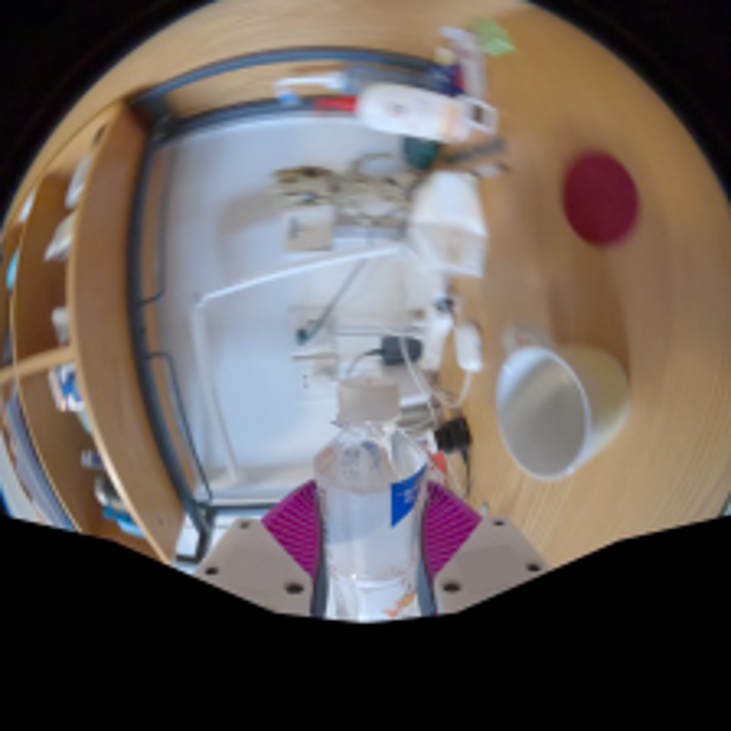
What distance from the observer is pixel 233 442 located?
53.1 cm

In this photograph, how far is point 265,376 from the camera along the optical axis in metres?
0.515

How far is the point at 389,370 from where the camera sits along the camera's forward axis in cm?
46.5

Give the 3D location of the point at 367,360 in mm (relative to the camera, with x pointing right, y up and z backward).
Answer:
(0, 6, -546)

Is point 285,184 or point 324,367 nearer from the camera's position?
point 285,184

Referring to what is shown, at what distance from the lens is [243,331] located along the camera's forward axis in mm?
484

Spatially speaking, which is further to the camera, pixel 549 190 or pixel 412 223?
pixel 412 223

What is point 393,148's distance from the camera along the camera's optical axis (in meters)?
0.446

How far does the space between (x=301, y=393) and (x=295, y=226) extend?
304mm

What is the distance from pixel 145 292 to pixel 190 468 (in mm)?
366

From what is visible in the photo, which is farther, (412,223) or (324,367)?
(324,367)

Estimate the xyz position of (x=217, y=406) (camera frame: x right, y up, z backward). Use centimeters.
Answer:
(-24.9, -7.0, -42.4)

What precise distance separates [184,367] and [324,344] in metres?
0.284

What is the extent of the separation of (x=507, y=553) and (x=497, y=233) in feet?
1.054

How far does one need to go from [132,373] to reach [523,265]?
547 mm

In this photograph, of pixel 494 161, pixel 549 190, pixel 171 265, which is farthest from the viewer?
pixel 171 265

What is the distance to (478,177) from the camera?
0.283 metres

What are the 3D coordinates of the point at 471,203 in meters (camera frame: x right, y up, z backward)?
(0.128, 0.196, -0.293)

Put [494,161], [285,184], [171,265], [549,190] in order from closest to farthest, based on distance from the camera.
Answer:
1. [549,190]
2. [494,161]
3. [285,184]
4. [171,265]

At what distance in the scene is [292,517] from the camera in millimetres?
100

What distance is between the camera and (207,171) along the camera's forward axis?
0.381m

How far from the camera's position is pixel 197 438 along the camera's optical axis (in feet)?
1.674
